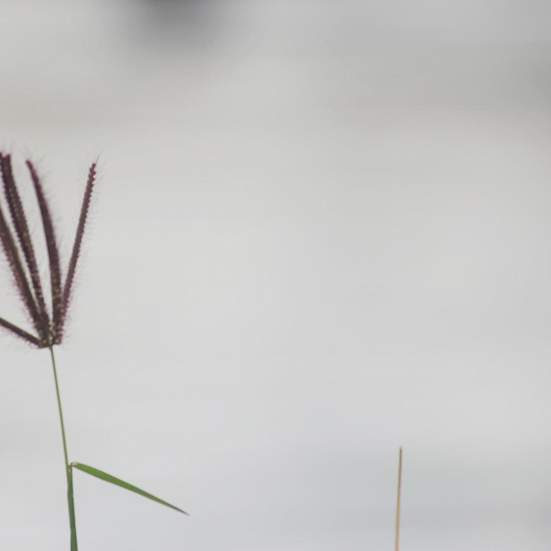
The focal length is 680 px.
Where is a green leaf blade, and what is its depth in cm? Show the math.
Pixel: (122, 484)
Opposite edges: (72, 463), (188, 513)
Span in the image = √((188 - 72)² + (513 - 463)²) = 126 px
Physical span ≈ 4.1 cm
Distance from the camera = focal length × physical span / span in the image = 680 × 4.1 / 126 = 22.1 cm
